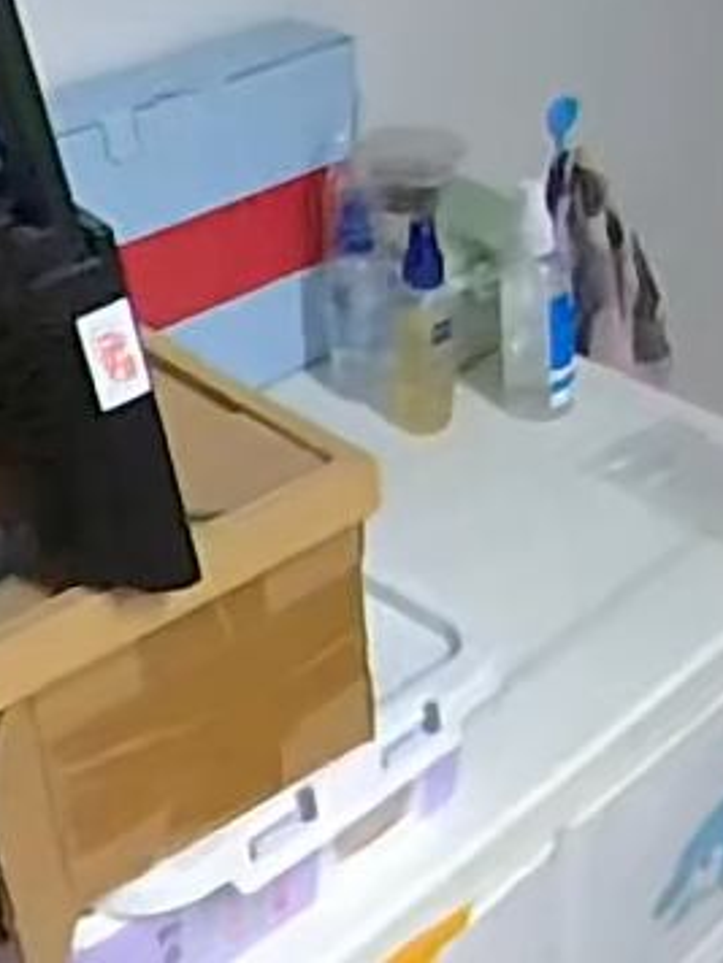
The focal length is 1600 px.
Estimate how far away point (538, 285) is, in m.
0.821
